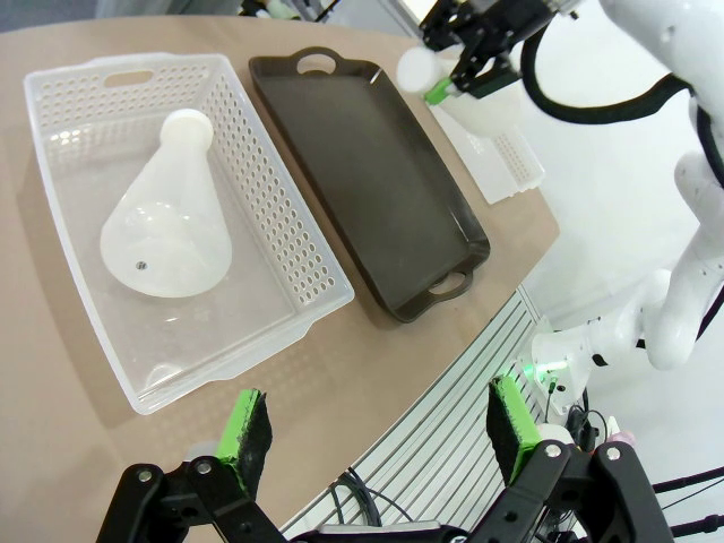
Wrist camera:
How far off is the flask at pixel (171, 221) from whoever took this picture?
Roughly 26.1 cm.

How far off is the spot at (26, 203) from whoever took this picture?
Roughly 26.5 cm.

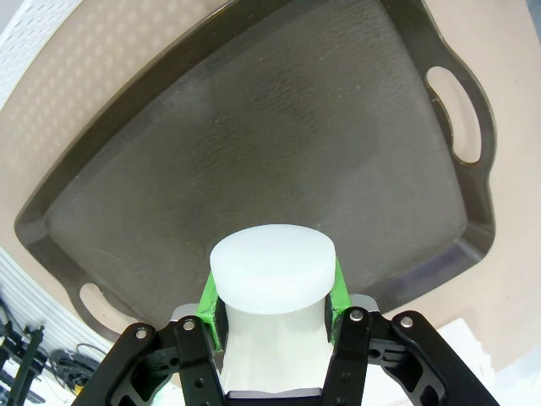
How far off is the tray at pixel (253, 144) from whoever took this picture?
Roughly 21.6 cm.

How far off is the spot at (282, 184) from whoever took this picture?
Roughly 23.3 cm.

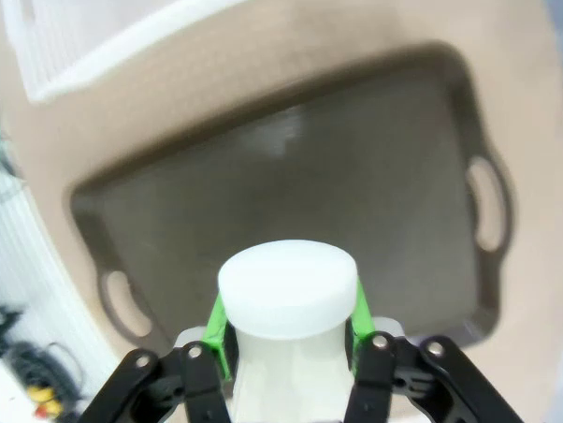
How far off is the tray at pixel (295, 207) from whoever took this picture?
Roughly 30.1 cm.

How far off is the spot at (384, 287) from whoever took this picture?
Roughly 31.7 cm.

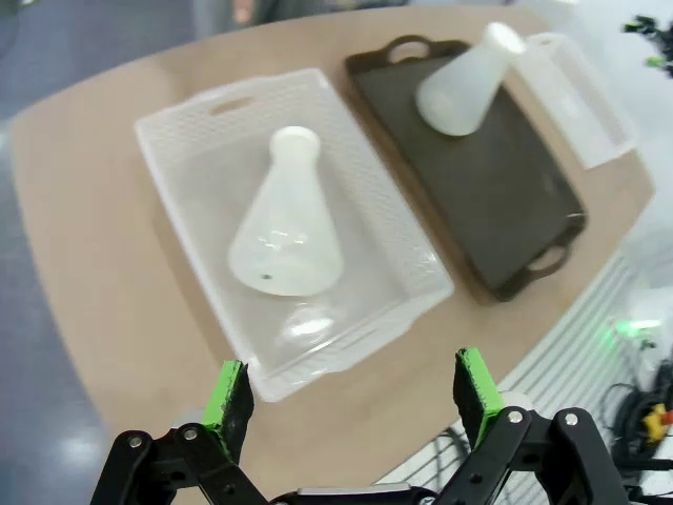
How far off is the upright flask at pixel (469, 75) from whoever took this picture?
Roughly 42.8 cm.

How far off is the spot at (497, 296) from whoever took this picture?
Roughly 45.3 cm.

